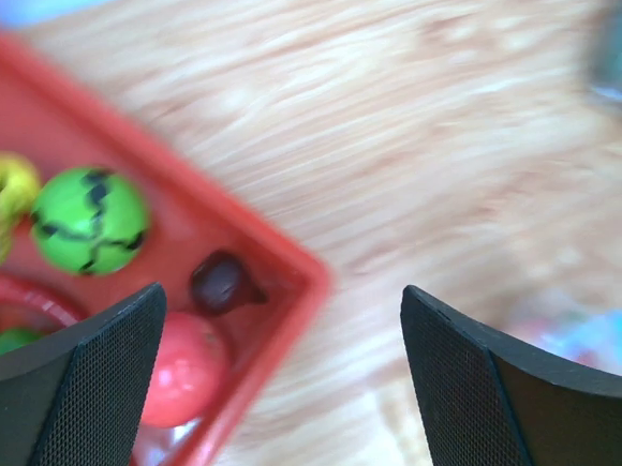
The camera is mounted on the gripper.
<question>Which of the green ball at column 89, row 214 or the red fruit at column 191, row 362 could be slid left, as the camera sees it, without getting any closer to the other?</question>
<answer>the green ball</answer>
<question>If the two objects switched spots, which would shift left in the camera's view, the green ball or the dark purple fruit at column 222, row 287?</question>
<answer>the dark purple fruit</answer>
